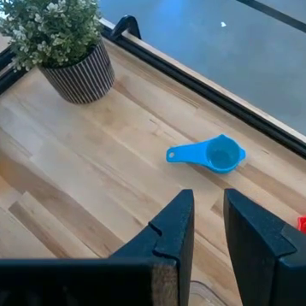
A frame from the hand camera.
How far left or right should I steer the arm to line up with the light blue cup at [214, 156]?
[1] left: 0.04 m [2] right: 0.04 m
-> 2
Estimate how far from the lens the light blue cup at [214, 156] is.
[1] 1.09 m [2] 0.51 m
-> 2
